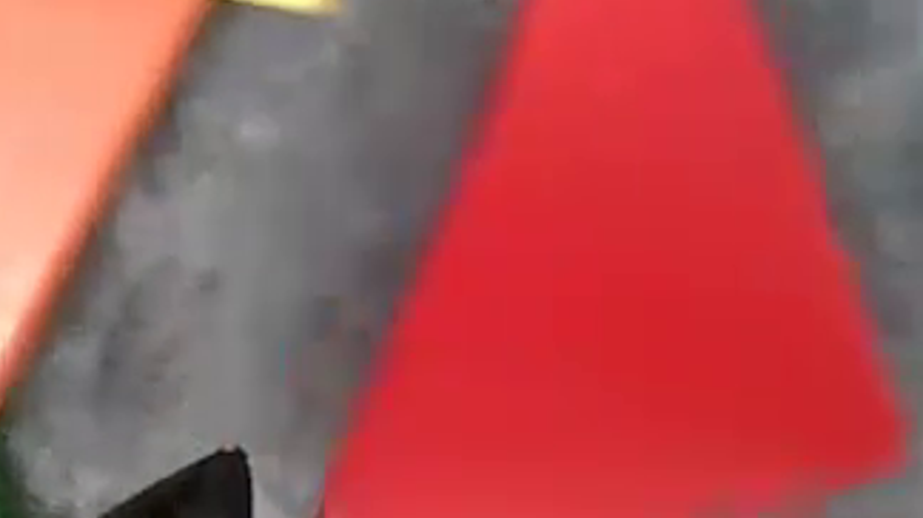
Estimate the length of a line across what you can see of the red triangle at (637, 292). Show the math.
True size ≈ 4.5 cm
Edge pixels: (442, 215), (894, 395)
Apparent size = √((894 − 442)² + (395 − 215)²) = 487 px
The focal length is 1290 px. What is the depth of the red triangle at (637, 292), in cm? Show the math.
Distance = focal length × true size / apparent size = 1290 × 4.5 / 487 = 11.9 cm
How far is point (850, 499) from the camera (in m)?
0.130
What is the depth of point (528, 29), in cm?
10.9
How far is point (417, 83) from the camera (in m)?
0.117
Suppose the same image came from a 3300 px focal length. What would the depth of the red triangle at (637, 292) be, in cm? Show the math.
Distance = focal length × true size / apparent size = 3300 × 4.5 / 487 = 30.5 cm
